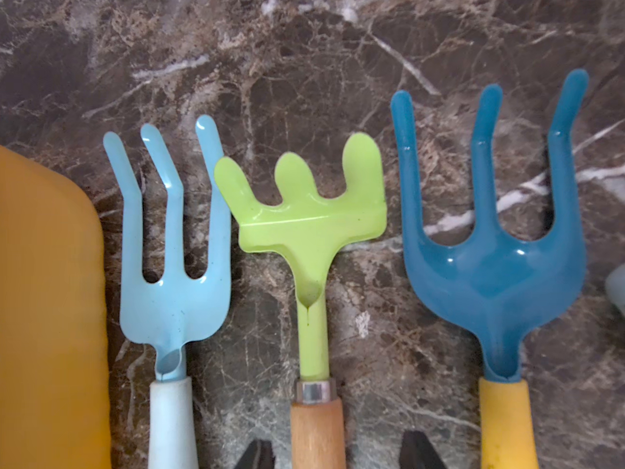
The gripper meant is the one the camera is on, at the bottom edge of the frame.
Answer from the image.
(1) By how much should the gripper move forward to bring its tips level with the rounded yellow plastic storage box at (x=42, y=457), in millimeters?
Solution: Roughly 21 mm
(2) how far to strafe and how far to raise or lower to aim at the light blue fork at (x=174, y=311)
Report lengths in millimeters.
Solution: Left 76 mm / up 0 mm
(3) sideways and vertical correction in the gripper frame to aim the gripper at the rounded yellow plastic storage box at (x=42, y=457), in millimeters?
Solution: Left 113 mm / down 30 mm
